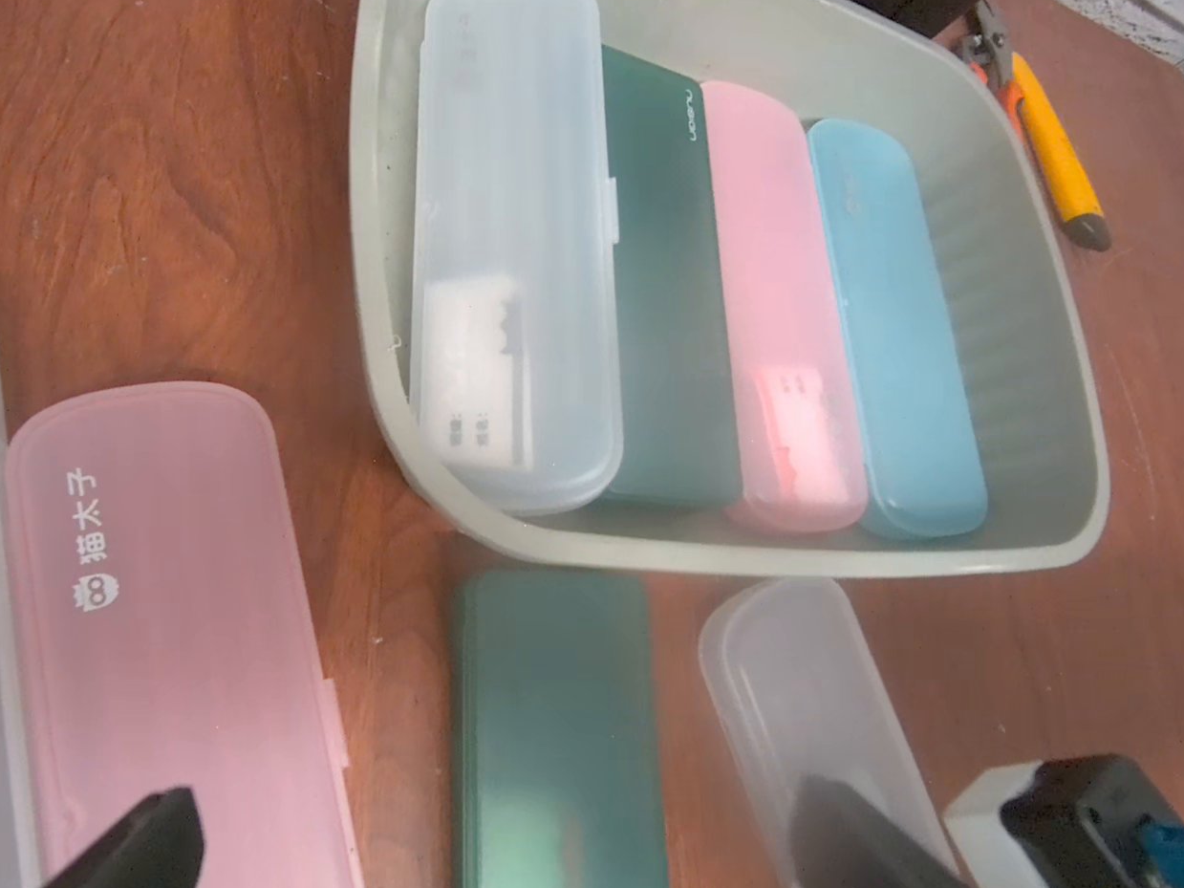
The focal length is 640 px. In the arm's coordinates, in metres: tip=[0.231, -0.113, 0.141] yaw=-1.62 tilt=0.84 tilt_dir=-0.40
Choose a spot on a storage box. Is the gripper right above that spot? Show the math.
Storage box: pixel (698, 10)
Spot straight below the gripper: (356, 728)
Gap right in the image: about 0.134 m
Gap up in the image: about 0.299 m
Image right, in the arm's axes = (cos(yaw), sin(yaw)) = (cos(-1.62), sin(-1.62)) = (-0.049, -0.999)
Image up, in the arm's axes = (-sin(yaw), cos(yaw)) = (0.999, -0.049)
Move = gap right * image right + gap up * image up = 0.134 * (-0.049, -0.999) + 0.299 * (0.999, -0.049) = (0.292, -0.149) m
New position = tip + move = (0.231, -0.113) + (0.292, -0.149) = (0.523, -0.262) m
Length of the move = sqrt(0.292^2 + (-0.149)^2) = 0.328 m
Lined up (within 0.02 m)? 0.328 >= 0.02, so no
